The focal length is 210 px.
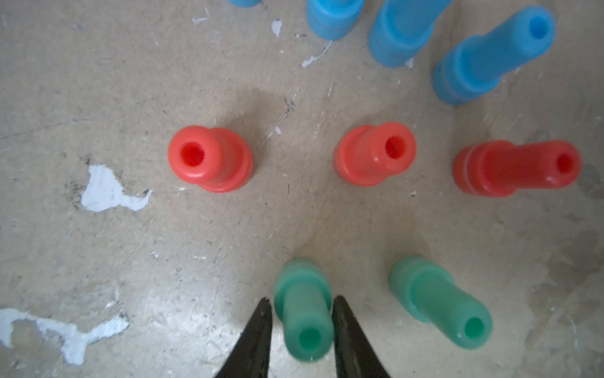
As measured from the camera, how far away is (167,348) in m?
0.10

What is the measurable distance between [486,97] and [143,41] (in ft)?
0.59

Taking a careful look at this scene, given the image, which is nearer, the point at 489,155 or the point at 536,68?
the point at 489,155

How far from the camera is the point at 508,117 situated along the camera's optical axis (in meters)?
0.12

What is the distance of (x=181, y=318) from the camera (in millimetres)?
105

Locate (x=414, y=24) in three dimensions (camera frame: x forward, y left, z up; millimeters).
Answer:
(89, -48, 64)

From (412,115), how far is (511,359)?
0.469 ft

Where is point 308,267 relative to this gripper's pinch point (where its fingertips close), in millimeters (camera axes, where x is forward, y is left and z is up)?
(4, -3, 16)

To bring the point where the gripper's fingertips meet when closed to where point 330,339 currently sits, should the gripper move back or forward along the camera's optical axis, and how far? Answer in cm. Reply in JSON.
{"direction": "back", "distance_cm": 2.2}

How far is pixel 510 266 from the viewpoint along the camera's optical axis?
12.1 centimetres

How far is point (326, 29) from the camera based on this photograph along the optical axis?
0.10m

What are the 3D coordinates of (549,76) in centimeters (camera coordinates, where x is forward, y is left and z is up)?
(12.1, -14.3, 6.0)

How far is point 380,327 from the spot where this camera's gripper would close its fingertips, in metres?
0.05

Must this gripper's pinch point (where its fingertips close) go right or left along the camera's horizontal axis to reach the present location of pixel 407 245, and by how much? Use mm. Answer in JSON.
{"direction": "right", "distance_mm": 57}

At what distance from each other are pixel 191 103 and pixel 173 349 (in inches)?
4.45

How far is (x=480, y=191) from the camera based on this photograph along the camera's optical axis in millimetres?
107

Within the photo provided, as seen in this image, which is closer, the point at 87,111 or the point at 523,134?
the point at 87,111

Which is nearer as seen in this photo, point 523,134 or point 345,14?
point 345,14

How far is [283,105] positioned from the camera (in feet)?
0.35

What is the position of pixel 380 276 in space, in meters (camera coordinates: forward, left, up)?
(0.114, -0.043, -0.044)

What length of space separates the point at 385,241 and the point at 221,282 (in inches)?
3.45

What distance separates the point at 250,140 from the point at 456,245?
124 mm

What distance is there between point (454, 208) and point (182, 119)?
0.15 m

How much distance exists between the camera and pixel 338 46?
0.11 metres

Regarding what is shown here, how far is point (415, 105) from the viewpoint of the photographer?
114mm
